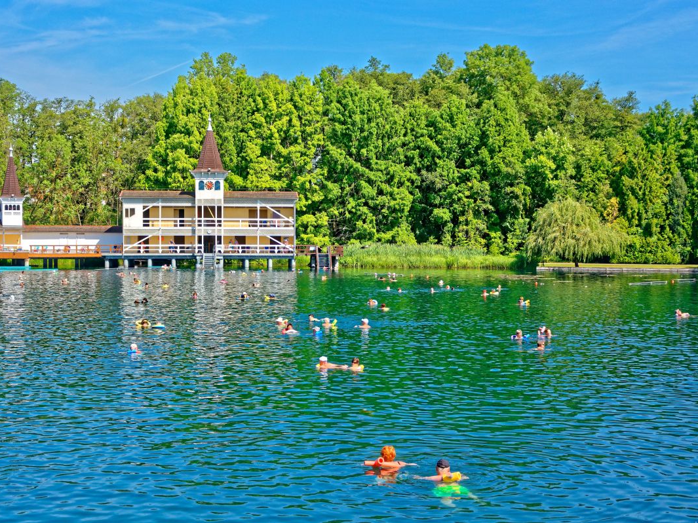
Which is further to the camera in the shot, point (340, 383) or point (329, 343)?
point (329, 343)

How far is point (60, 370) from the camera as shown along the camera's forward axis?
28769mm

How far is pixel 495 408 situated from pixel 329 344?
13029 mm

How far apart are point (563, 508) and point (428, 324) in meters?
26.3

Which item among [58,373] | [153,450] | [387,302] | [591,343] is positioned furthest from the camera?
[387,302]

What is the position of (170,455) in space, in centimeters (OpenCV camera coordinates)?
(-438, 478, 1897)

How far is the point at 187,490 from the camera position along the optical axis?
16.7m

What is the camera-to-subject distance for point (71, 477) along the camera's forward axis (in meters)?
17.5

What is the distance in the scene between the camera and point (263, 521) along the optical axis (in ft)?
49.9

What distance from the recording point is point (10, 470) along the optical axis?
17.9 m

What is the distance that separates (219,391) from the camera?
25731mm

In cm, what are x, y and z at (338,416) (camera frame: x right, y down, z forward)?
(-31, 455, 2255)

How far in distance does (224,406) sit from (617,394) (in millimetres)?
12670

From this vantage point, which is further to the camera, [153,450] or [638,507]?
[153,450]

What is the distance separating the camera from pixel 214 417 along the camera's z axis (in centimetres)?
2233

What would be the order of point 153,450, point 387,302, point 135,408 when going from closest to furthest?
point 153,450, point 135,408, point 387,302

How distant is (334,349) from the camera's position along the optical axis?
33.8 metres

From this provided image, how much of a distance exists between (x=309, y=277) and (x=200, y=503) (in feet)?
198

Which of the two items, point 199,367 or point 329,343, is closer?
point 199,367

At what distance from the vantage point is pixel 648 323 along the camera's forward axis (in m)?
41.8

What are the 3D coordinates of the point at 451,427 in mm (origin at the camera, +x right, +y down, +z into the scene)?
(2817, 4589, 21167)

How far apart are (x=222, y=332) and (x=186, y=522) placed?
24.0 m

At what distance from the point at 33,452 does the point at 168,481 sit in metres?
4.23
